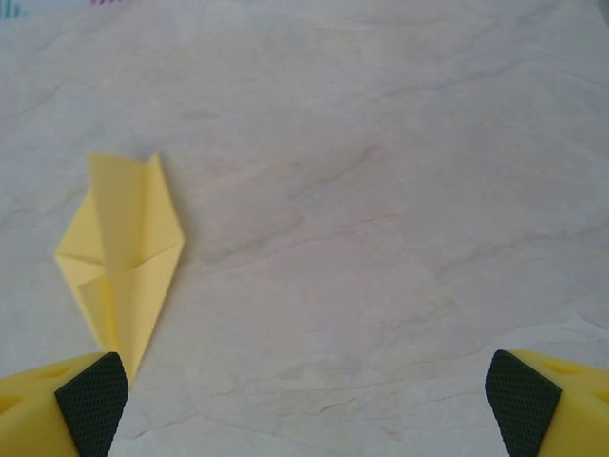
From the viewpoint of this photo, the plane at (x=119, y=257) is 12.0 inches away.
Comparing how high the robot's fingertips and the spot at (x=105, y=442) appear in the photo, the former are higher.
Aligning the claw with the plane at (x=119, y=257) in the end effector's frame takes 5.9 inches left and 3.3 inches down.
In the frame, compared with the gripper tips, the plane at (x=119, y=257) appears higher.
